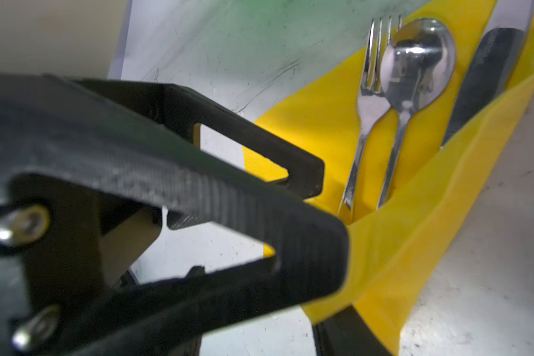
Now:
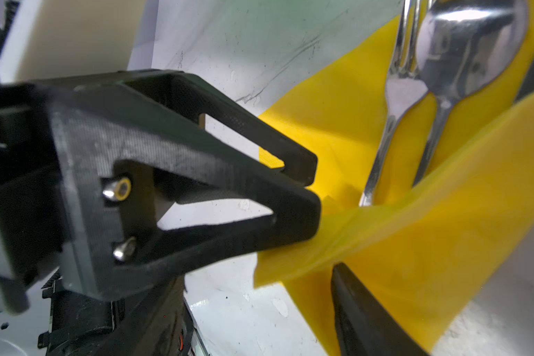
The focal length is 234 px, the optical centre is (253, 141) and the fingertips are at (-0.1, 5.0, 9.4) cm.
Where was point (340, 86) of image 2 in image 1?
[319, 102]
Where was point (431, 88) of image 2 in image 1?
[393, 105]
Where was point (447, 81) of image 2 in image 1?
[406, 98]
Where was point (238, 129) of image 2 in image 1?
[236, 137]
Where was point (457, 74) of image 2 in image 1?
[413, 93]
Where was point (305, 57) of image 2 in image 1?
[286, 77]
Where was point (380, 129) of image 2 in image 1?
[355, 139]
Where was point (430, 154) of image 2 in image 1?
[395, 158]
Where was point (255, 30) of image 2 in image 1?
[237, 52]
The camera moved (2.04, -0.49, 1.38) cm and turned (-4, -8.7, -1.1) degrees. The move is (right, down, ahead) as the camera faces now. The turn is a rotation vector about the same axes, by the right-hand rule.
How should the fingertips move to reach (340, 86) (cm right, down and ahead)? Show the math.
Same point in image 1: (319, 102)
Lens distortion: small
Corrected for the turn = (319, 102) rotated by (4, 8.7, 1.1) degrees = (362, 84)
Parallax in x = 362 - 340 = 22 px
Pixels from centre = 362 - 253 = 109 px
Depth = (focal length × move right - pixels from centre × move ahead) / parallax = (234 × 2.04 - 109 × 1.38) / 22 = (477.36 - 150.42) / 22 = 326.94 / 22 = 14.9 cm
Right of the camera ≈ 5.5 cm
Down from the camera ≈ -3.3 cm
Offset = (right, down, depth) - fingertips = (5.5, -3.3, 14.9) - (-0.1, 5.0, 9.4) = (5.6, -8.3, 5.5) cm
Would closing now pinch that exact spot? no
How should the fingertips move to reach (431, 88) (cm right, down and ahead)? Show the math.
Same point in image 1: (393, 105)
Lens distortion: small
Corrected for the turn = (393, 105) rotated by (4, 8.7, 1.1) degrees = (450, 86)
Parallax in x = 450 - 431 = 19 px
Pixels from centre = 450 - 253 = 197 px
Depth = (focal length × move right - pixels from centre × move ahead) / parallax = (234 × 2.04 - 197 × 1.38) / 19 = (477.36 - 271.86) / 19 = 205.5 / 19 = 10.8 cm
Right of the camera = (x - centre x) × depth / focal length = (431 - 253) × 10.8 / 234 = 8.2 cm
Down from the camera = (y - centre y) × depth / focal length = (88 - 141) × 10.8 / 234 = -2.4 cm
Offset = (right, down, depth) - fingertips = (8.2, -2.4, 10.8) - (-0.1, 5.0, 9.4) = (8.3, -7.4, 1.4) cm
Would closing now pinch that exact spot? no
